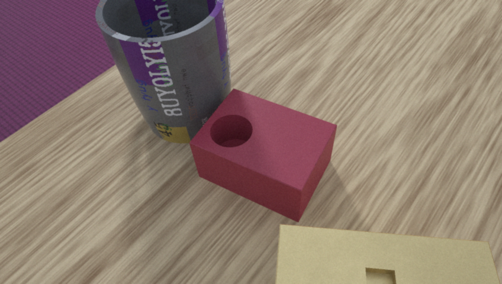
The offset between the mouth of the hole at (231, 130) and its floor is 2.6 cm.
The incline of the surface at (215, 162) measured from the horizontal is 90°.
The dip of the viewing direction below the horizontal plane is 52°.
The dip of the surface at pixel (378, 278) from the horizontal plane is 0°.
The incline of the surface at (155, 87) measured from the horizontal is 89°.
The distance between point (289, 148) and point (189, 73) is 7.6 cm.
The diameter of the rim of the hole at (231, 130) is 2.7 cm.
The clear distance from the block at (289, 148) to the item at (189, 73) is 0.5 cm.
